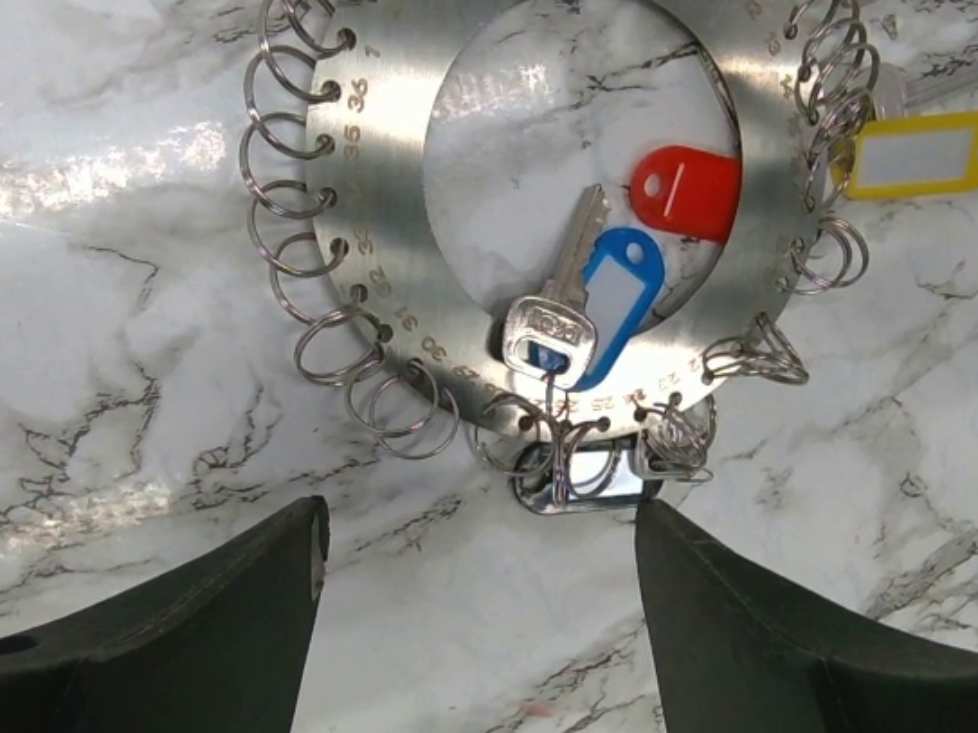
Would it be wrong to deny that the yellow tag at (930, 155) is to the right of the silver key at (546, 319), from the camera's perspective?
Yes.
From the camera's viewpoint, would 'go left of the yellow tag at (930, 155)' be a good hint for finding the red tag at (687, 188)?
Yes.
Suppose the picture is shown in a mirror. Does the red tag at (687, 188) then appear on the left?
Yes.
